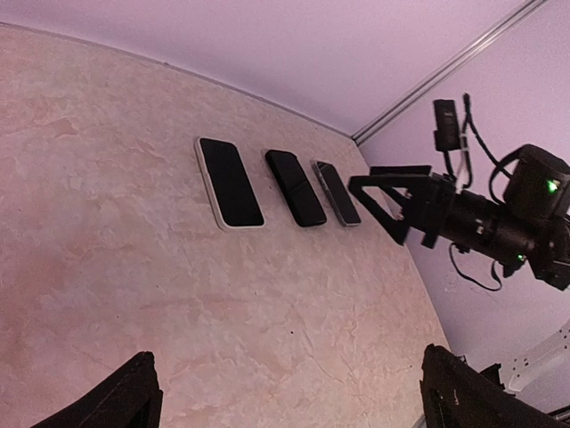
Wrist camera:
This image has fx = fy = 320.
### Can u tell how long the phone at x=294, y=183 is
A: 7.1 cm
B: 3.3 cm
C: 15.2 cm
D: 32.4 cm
C

